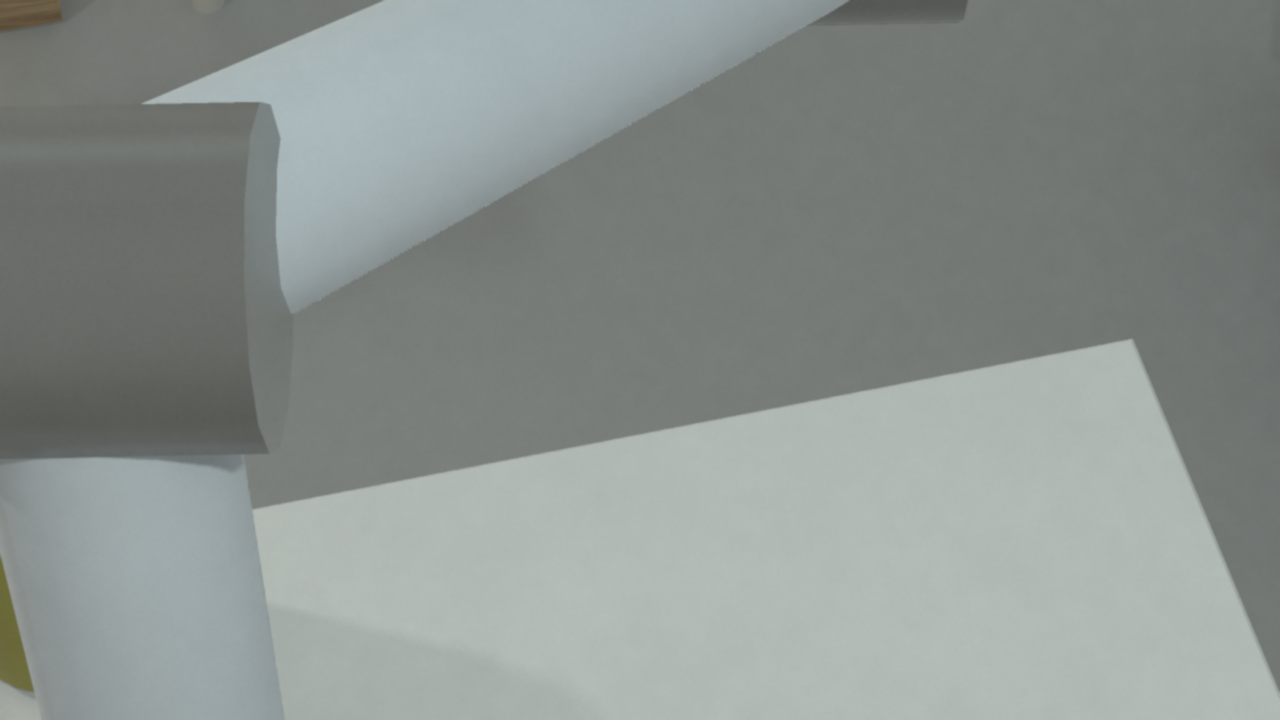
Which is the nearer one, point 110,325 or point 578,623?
point 110,325

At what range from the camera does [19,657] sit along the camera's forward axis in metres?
1.080

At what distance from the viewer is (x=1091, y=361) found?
1203mm

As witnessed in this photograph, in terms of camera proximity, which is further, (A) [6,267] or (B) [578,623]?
(B) [578,623]

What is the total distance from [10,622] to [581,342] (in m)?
1.114

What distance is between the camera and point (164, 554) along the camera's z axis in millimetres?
523

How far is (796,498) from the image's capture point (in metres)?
1.162

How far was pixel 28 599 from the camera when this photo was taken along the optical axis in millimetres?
535

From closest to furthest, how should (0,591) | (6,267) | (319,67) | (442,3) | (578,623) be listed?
(6,267), (319,67), (442,3), (0,591), (578,623)

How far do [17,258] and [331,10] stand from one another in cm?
191.8

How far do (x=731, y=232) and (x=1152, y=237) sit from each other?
1.144 ft

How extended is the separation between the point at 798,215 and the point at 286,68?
1.689m

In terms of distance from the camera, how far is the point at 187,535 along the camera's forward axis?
0.524 metres

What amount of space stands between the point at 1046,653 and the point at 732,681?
13.3cm

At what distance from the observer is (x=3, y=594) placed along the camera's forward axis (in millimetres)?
1039

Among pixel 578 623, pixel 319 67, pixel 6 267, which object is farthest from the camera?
pixel 578 623

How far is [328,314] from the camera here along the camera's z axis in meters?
2.165

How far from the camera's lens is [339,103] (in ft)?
1.776

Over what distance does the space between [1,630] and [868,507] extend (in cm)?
37.0

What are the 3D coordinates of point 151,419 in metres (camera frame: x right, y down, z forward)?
(-0.089, 0.011, 0.485)

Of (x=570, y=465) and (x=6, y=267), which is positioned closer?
(x=6, y=267)

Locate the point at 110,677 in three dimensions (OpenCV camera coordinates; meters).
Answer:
(-0.108, 0.065, 0.542)

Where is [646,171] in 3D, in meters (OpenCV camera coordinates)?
(0.005, -0.160, 2.249)
